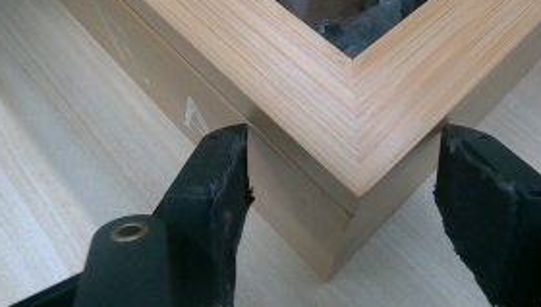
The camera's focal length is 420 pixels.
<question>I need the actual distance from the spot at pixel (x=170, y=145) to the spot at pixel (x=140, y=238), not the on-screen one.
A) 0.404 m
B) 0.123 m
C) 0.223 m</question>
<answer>B</answer>
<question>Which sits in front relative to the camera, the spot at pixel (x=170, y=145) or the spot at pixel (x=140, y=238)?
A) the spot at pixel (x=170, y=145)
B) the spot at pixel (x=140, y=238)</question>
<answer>B</answer>
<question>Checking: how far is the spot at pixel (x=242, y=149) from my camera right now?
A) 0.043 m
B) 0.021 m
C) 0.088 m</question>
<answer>C</answer>
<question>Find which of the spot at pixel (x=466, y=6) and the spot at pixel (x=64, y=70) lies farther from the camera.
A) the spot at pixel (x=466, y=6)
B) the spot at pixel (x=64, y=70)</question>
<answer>B</answer>
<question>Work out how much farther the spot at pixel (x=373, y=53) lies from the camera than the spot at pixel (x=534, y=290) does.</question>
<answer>0.024 m</answer>
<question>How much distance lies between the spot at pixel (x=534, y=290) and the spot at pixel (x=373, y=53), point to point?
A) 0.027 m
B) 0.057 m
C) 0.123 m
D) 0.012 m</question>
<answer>B</answer>
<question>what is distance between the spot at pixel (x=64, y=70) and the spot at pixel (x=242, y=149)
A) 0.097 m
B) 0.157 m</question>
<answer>B</answer>
